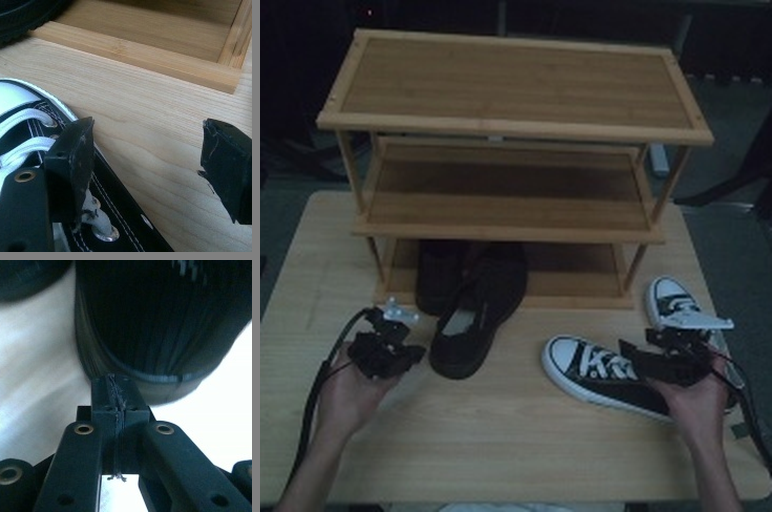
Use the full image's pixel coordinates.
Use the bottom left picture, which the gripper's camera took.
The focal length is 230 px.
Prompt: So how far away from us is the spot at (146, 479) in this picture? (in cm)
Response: ~7.9 cm

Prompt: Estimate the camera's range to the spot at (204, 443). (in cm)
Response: ~15.6 cm

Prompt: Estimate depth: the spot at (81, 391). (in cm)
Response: ~14.6 cm

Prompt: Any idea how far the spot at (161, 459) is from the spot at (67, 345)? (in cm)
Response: ~11.1 cm

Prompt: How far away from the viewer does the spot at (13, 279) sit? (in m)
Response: ~0.122 m

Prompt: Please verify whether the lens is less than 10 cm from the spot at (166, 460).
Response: Yes

